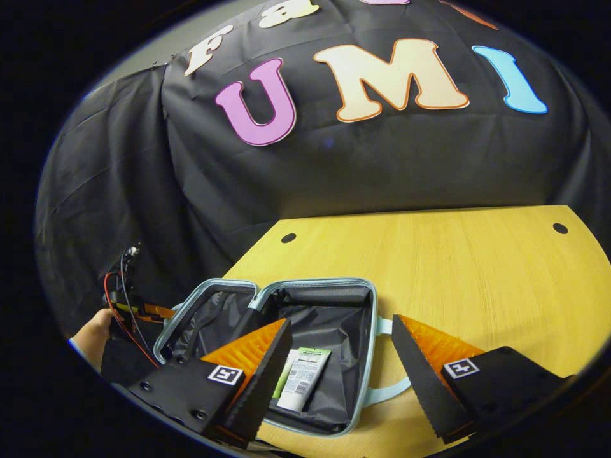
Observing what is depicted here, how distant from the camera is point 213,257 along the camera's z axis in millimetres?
911

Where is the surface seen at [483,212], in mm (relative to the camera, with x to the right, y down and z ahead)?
(515, -63, 425)

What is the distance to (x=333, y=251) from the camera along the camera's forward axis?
0.535 meters

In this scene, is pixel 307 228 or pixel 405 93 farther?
pixel 307 228

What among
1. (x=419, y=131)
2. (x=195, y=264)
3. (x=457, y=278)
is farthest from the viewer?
(x=195, y=264)

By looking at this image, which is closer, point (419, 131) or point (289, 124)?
point (419, 131)

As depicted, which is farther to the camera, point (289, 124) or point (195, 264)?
point (195, 264)

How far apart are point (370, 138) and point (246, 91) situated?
44.3cm

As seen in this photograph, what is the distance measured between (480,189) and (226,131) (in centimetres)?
85.4

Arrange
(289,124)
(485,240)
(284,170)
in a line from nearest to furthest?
(485,240), (289,124), (284,170)

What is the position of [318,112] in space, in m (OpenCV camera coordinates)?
(0.021, -0.365, 0.479)

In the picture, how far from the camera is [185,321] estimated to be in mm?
377

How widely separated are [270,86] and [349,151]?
13.32 inches

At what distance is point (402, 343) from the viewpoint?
10.5 centimetres

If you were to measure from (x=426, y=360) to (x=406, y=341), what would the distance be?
1.32 inches

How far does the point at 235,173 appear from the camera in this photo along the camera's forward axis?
707 millimetres

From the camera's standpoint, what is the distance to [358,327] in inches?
11.44

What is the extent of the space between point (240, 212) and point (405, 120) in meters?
0.706

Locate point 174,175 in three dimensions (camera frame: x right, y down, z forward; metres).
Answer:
(-0.622, -0.280, 0.773)

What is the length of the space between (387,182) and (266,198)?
1.387ft

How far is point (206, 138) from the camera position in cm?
65.5

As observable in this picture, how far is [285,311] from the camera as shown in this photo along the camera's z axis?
0.378 meters

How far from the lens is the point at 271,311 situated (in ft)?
1.191
